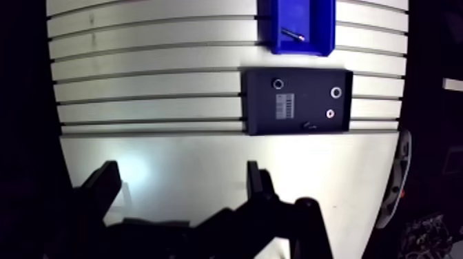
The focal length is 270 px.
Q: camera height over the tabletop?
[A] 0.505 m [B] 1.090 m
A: A
